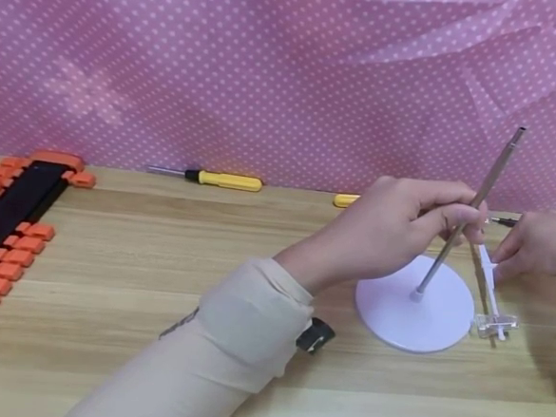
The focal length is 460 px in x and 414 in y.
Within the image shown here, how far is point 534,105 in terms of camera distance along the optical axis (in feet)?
1.398

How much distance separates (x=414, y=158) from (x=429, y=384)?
0.270 m

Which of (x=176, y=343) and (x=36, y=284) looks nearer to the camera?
(x=176, y=343)

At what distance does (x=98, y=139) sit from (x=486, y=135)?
438 millimetres

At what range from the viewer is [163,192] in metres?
0.583

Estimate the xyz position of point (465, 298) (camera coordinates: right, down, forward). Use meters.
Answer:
(0.201, 0.108, 0.461)

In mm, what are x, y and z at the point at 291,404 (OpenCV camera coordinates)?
(13, 188, 400)

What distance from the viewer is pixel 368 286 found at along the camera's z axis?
47.6 centimetres

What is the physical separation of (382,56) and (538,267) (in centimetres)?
26.8

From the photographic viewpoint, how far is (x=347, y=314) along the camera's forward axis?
1.498ft

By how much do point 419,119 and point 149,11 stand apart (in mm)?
269

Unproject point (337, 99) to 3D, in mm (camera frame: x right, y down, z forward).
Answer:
(63, -126, 474)

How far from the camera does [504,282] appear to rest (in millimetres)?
483

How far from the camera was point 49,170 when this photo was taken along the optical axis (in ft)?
1.929

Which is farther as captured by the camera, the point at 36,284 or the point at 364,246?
the point at 36,284

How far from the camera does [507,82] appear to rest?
0.411 metres

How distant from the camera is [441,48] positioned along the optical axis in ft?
1.263

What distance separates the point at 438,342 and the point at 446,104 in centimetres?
26.5

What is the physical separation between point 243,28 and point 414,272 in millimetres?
321

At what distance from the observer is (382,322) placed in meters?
0.446
